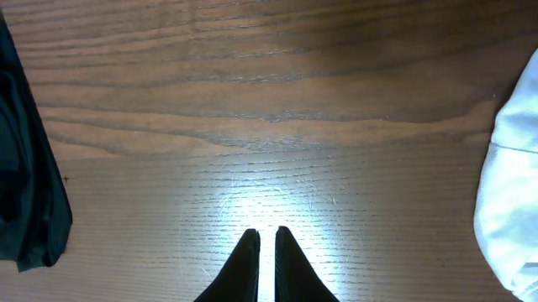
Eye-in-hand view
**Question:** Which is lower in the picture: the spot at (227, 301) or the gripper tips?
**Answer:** the spot at (227, 301)

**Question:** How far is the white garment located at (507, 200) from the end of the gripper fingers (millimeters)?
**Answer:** around 158 mm

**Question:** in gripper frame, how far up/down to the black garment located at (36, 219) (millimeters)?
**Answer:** 83 mm down

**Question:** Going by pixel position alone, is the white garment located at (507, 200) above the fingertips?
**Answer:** yes

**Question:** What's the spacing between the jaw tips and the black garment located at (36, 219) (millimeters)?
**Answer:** around 248 mm

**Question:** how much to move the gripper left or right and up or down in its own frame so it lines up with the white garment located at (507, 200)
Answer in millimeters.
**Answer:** 143 mm right; 23 mm down

